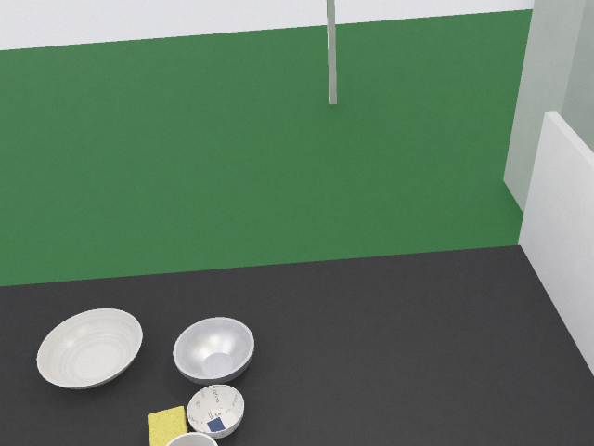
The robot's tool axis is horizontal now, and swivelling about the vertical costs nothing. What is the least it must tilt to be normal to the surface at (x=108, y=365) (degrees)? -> 90
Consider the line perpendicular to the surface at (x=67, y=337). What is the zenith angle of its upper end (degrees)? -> 48
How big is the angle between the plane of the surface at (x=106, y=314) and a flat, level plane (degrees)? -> 59
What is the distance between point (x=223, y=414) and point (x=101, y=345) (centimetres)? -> 29.6
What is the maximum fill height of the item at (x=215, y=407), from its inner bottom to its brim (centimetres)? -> 3.9
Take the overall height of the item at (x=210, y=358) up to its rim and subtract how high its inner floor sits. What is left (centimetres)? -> 4.7
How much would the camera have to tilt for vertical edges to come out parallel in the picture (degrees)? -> 37
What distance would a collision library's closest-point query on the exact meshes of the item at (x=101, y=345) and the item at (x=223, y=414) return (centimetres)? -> 14.2
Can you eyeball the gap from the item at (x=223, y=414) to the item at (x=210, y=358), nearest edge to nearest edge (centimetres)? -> 1.0
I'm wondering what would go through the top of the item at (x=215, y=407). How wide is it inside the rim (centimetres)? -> 8.7
